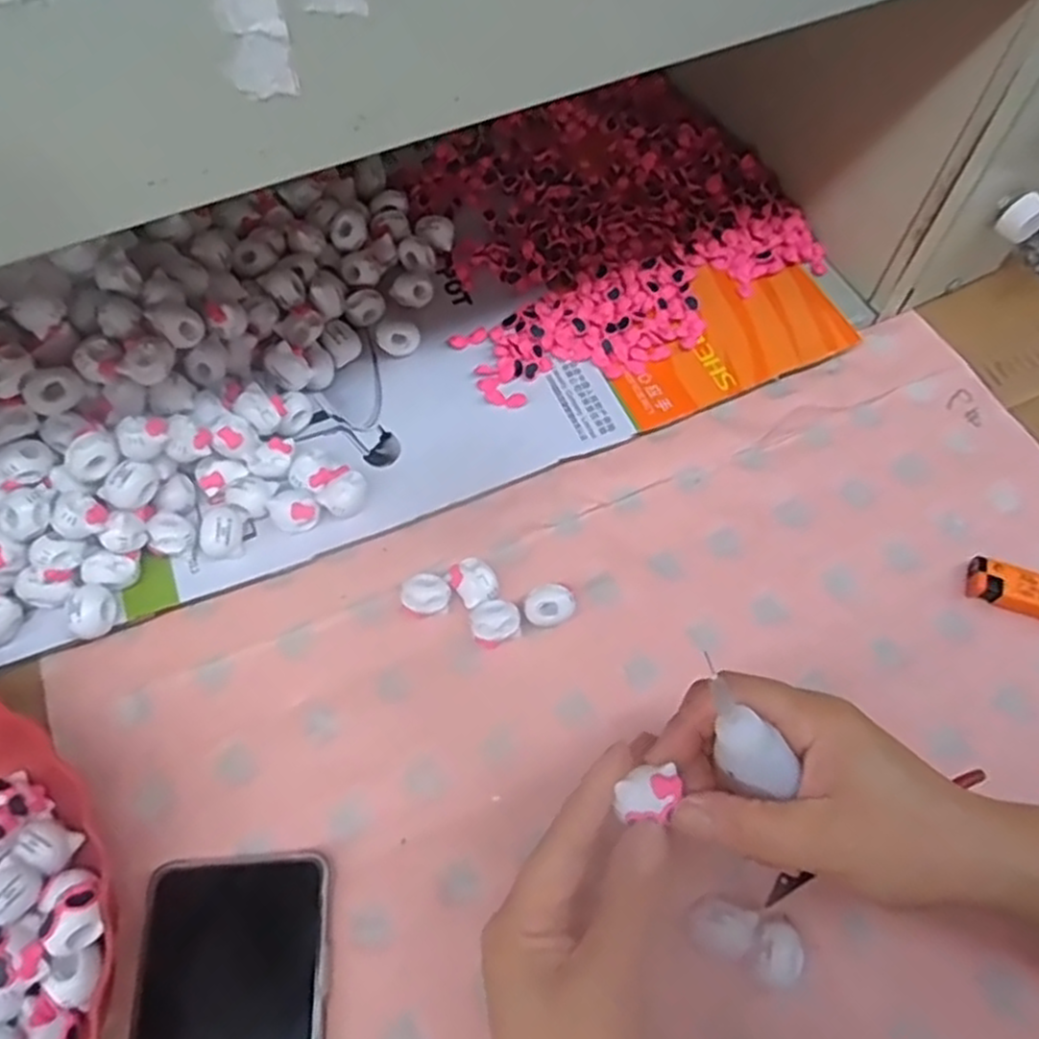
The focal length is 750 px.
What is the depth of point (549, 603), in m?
0.377
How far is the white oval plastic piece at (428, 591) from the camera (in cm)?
38.4
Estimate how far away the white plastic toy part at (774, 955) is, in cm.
31.0
